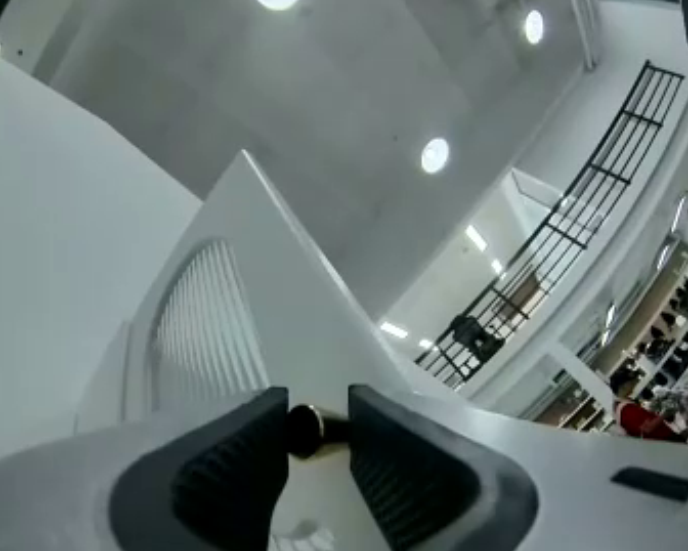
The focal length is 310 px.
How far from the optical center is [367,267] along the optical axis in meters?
6.406

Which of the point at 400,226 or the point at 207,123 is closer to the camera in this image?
the point at 207,123

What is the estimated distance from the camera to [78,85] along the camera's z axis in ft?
8.370

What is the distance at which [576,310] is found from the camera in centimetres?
378.0

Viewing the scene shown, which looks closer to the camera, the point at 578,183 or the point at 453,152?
the point at 578,183

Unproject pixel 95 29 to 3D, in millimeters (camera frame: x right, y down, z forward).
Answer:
(-2595, -2540, 2031)

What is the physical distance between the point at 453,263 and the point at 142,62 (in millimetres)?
6502

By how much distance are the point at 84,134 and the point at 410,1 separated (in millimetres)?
4879

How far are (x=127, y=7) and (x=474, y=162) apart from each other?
20.565 ft

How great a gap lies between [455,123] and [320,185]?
289.9cm

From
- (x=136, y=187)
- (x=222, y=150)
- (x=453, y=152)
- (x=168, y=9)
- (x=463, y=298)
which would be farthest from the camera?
(x=463, y=298)

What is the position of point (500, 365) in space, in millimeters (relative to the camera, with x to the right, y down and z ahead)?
(2218, 1303, 4164)

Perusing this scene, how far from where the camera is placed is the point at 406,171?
5.611m

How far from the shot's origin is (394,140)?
16.861 ft

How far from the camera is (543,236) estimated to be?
15.548 ft

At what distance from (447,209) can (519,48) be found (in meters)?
3.484

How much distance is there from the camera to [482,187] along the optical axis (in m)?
5.979

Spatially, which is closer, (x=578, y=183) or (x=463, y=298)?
(x=578, y=183)

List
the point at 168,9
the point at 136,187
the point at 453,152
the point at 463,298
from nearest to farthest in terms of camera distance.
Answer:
1. the point at 136,187
2. the point at 168,9
3. the point at 453,152
4. the point at 463,298

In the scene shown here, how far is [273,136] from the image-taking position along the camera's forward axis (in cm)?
434.7

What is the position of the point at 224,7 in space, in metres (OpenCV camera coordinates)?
(-1.503, -3.450, 2.931)

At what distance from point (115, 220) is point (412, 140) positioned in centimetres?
531.8

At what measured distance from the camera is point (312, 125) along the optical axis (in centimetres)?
447.6
